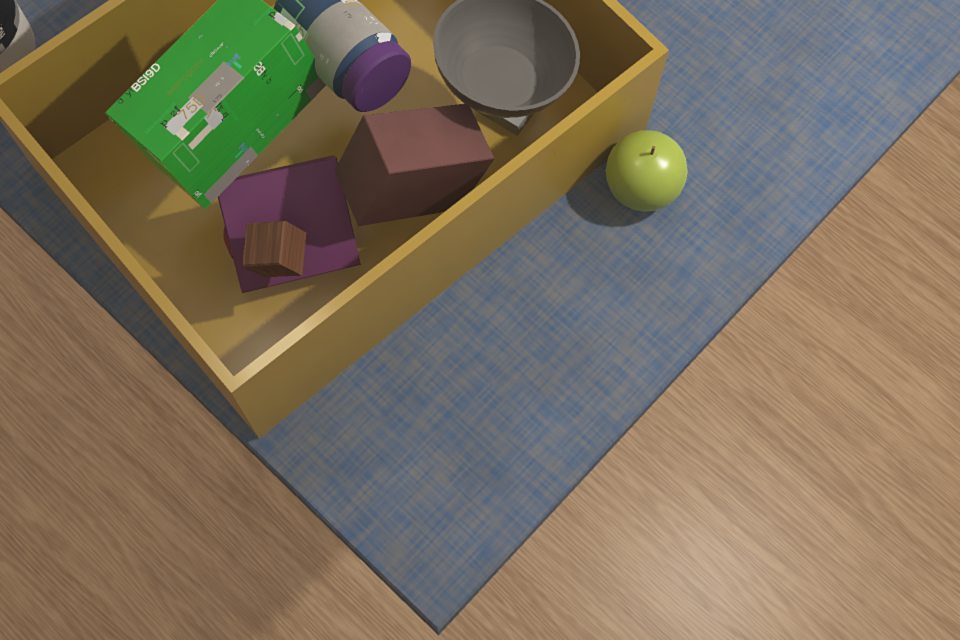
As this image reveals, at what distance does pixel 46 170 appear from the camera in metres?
0.867

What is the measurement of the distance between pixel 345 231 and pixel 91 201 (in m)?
0.214

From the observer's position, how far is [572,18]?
97.8 cm

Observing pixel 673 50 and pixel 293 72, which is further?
pixel 673 50

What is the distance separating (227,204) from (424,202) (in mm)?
146

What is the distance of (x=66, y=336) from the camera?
1930mm

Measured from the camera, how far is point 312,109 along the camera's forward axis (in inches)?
40.10

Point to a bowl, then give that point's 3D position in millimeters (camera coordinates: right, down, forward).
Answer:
(506, 55), at (20, -203, 949)

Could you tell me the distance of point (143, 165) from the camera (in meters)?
0.999

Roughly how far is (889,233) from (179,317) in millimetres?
1469

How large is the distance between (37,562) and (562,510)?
774 mm

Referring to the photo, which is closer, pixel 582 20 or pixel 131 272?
pixel 131 272

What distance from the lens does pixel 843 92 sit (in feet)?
3.394

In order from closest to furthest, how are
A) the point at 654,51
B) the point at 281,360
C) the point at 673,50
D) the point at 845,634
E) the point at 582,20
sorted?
1. the point at 281,360
2. the point at 654,51
3. the point at 582,20
4. the point at 673,50
5. the point at 845,634

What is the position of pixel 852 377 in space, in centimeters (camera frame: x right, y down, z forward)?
(57.9, 8.9, 192.5)

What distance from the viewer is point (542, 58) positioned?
94.5 cm

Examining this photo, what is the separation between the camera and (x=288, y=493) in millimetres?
1851

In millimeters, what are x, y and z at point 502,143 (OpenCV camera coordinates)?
(18, -144, 1010)
